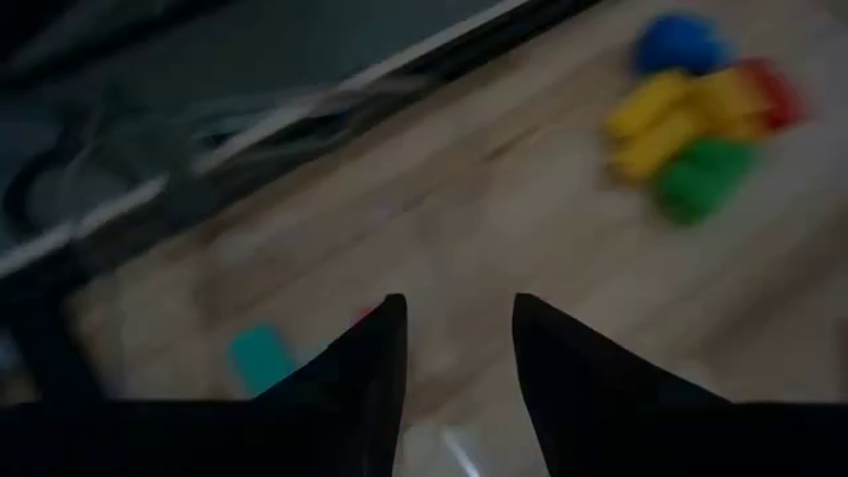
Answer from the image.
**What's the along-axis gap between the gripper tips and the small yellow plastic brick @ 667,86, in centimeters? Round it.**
24 cm.

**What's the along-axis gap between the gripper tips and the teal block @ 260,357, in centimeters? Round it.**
11 cm.

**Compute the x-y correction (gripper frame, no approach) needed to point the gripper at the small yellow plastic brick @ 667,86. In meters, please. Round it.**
Right by 0.17 m, up by 0.06 m.

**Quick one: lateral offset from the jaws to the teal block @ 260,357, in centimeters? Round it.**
Left by 10 cm.

